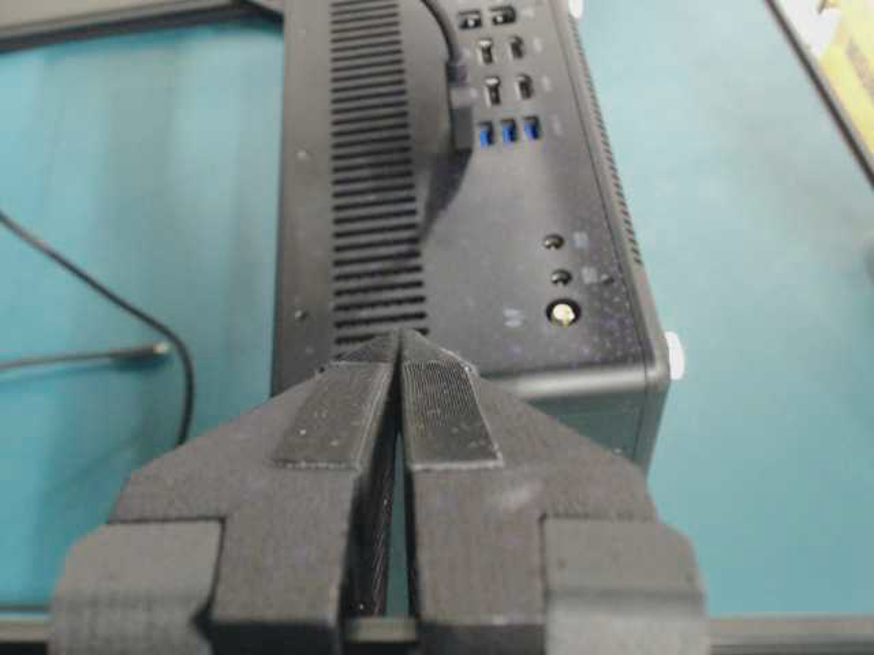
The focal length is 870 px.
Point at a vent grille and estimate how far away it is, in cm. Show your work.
Pixel: (377, 255)
Edges: (331, 176), (413, 171)
Apparent span = sqrt((413 - 331)**2 + (176 - 171)**2) = 82 px
True span ~ 2.9 cm
Distance from the camera = focal length * true span / apparent span = 870 * 2.9 / 82 = 30.8 cm
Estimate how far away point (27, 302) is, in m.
0.542
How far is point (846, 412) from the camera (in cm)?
45.2
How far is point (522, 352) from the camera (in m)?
0.255
